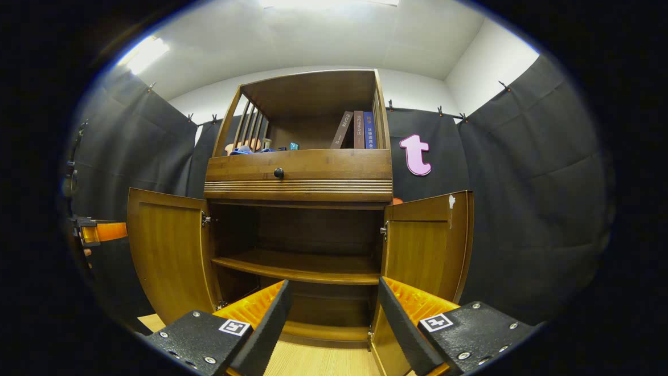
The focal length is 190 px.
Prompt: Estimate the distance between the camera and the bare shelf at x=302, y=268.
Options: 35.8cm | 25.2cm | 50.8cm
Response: 50.8cm

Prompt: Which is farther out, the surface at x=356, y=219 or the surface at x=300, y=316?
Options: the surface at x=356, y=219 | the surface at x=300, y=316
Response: the surface at x=356, y=219

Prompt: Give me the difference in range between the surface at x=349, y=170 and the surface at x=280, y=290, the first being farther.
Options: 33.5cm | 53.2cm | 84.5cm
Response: 33.5cm

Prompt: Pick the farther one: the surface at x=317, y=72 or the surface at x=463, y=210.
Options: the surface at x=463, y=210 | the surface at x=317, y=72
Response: the surface at x=317, y=72

